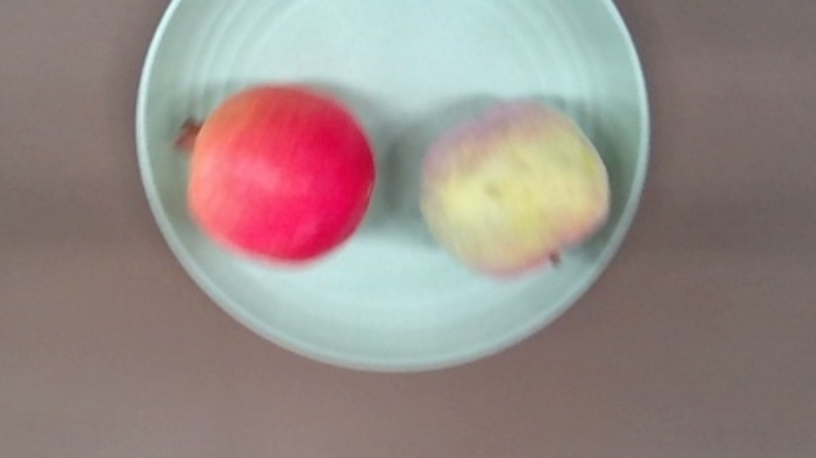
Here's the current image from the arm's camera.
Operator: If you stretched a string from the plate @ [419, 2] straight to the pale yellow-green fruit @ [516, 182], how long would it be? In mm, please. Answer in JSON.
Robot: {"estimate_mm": 97}
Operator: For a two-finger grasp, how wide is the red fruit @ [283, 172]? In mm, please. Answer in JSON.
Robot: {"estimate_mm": 75}
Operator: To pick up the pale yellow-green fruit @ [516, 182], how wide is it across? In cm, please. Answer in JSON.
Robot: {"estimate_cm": 7.5}
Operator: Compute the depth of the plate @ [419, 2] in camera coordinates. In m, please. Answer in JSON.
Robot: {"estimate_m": 0.340}
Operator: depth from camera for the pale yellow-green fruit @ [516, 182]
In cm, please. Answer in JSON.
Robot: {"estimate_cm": 30.3}
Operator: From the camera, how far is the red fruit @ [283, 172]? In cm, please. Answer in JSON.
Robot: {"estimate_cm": 30.2}
